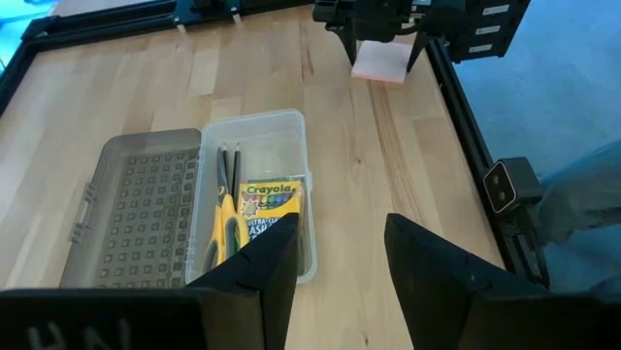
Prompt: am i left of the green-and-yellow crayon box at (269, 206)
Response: nope

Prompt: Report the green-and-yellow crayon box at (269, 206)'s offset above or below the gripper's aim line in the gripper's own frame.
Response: 3.4 in down

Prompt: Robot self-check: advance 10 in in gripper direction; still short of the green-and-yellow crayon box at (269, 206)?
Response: nope

